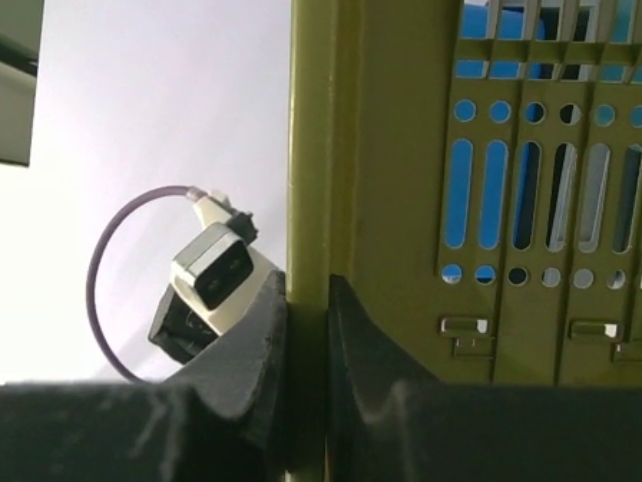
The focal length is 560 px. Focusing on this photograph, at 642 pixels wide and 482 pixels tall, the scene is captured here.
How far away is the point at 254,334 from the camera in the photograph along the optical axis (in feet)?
0.326

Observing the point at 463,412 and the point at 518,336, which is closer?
the point at 463,412

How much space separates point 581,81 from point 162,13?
96.8 centimetres

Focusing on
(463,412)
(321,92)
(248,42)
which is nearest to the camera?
(463,412)

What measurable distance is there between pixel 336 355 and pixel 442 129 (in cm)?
12.7

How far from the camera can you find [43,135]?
3.394 ft

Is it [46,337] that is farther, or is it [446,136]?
[46,337]

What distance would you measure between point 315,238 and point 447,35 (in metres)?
0.112

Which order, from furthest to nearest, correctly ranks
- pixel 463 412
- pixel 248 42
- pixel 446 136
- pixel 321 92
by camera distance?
1. pixel 248 42
2. pixel 446 136
3. pixel 321 92
4. pixel 463 412

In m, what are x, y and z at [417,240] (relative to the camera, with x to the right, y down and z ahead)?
(0.035, 0.000, 0.204)

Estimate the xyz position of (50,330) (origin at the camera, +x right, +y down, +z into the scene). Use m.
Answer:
(-0.516, 0.171, 1.061)

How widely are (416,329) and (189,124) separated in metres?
0.886

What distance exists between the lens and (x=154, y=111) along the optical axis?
1017mm

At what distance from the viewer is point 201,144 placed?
1016mm

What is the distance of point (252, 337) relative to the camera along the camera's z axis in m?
0.099

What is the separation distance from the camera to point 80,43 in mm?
1016

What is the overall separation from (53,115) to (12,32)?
1.353 meters

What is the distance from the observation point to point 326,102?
0.358 feet

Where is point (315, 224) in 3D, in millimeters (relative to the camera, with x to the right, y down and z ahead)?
(-1, -3, 114)

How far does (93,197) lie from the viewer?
3.396 ft

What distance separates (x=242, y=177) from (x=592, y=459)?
100.4 centimetres

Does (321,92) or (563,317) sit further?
(563,317)

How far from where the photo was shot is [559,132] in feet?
0.626
